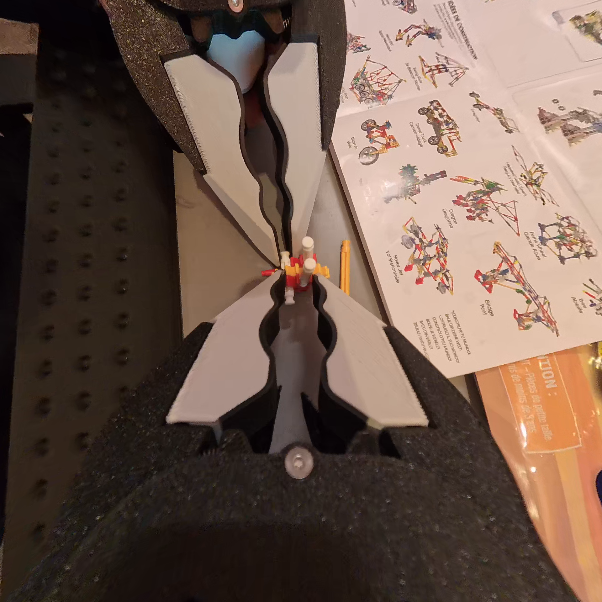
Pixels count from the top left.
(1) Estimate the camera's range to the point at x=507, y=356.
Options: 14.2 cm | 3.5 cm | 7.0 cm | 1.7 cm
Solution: 14.2 cm
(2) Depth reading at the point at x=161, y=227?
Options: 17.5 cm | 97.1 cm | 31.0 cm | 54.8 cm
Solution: 17.5 cm
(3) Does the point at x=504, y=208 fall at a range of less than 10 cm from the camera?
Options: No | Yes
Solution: No
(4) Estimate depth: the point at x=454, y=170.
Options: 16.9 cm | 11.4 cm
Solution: 16.9 cm
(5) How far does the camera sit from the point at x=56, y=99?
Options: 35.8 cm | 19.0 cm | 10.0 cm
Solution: 19.0 cm
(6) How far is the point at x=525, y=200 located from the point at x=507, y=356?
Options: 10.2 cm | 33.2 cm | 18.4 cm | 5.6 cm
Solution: 10.2 cm
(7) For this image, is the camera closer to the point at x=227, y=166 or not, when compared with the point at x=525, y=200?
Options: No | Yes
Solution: Yes
